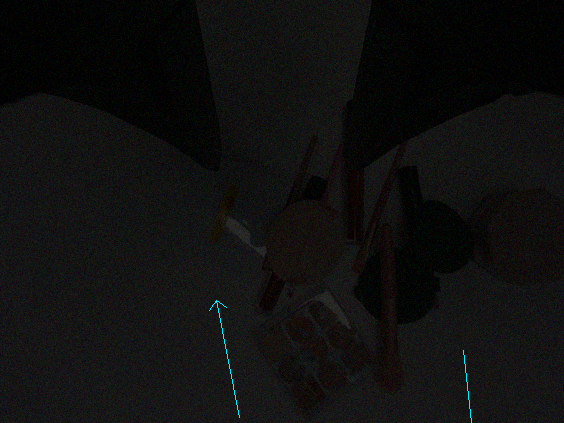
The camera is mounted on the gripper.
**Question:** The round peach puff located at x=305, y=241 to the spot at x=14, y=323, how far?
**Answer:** 21.3cm

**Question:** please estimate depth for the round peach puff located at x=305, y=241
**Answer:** 23.0cm

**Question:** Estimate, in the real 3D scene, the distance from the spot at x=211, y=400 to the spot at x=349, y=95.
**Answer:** 24.3cm

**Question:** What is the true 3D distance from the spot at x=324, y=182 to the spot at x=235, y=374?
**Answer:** 15.1cm

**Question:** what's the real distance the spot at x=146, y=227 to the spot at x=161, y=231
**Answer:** 1.7cm

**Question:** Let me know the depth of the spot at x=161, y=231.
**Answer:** 23.9cm

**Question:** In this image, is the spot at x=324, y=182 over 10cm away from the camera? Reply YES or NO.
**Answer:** YES

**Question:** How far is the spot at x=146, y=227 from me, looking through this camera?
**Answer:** 24.8cm

